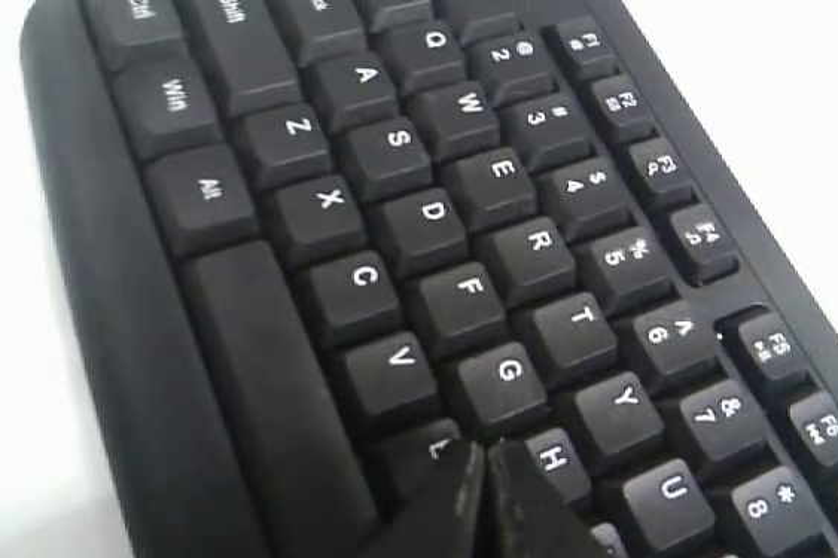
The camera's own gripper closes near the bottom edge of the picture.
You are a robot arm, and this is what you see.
Depth to the keyboard at (368, 234), please. Tell me briefly. Answer: About 15.1 centimetres.
How far apart sideways are the gripper tips and the keyboard at (368, 234), and in what direction? Tell me briefly. Answer: About 2.3 centimetres left.
